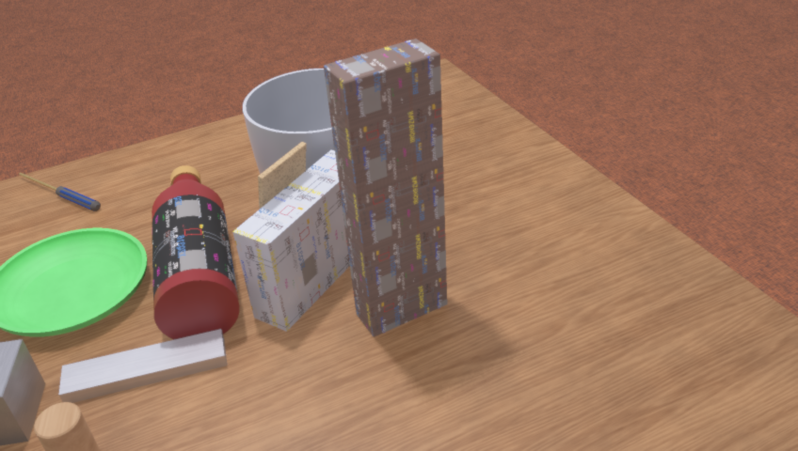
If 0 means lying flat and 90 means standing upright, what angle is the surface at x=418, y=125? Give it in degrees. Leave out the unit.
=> 90
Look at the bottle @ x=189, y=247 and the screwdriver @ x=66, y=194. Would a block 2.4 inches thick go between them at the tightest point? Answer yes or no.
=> yes
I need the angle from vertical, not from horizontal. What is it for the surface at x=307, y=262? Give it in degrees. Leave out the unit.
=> 0
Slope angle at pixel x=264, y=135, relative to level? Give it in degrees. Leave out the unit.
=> 90
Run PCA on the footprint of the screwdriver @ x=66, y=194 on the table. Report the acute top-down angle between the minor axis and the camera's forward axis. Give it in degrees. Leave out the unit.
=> 33
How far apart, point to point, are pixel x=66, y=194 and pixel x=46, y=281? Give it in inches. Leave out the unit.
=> 5.4
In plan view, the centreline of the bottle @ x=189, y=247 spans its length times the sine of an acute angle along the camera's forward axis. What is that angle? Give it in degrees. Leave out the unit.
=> 74
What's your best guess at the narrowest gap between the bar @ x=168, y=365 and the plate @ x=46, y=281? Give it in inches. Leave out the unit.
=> 1.4
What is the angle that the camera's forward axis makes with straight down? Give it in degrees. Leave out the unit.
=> 53
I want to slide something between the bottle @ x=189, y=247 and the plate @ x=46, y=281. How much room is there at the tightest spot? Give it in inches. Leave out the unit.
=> 0.5
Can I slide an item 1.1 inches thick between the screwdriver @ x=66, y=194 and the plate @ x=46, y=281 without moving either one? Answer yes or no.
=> yes
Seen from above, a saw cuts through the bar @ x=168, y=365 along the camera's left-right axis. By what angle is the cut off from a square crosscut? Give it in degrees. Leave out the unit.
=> 77
